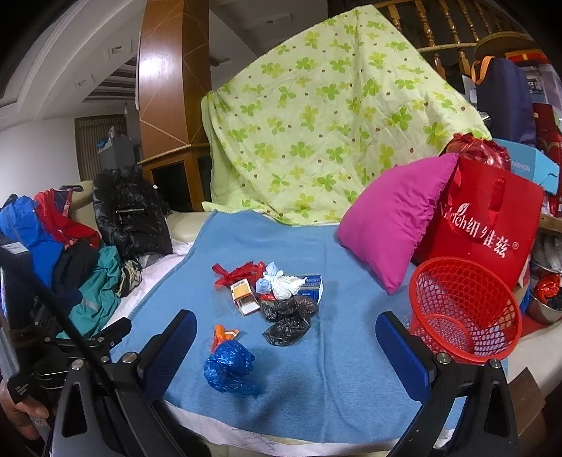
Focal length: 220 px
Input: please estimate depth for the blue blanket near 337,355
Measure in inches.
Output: 13.8
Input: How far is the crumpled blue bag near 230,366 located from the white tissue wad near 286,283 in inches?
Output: 8.4
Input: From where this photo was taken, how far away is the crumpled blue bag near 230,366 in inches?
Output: 11.9
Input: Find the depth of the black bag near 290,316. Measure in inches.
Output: 16.0
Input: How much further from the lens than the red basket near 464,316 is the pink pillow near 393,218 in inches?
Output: 5.6
